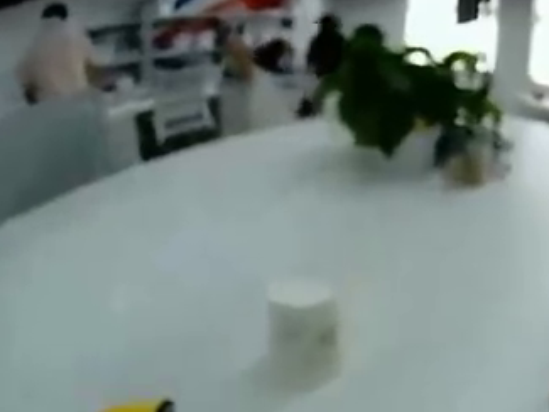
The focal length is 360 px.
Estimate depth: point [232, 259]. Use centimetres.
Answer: Somewhere near 47 centimetres.
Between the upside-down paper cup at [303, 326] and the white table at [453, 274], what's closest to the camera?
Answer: The upside-down paper cup is the nearer one.
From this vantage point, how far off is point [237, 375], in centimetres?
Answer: Roughly 29 centimetres from the viewpoint.
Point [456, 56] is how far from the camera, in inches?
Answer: Maybe 24 inches.
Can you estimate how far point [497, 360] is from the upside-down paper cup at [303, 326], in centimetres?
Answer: approx 19 centimetres
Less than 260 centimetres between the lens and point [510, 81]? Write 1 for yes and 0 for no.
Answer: 0
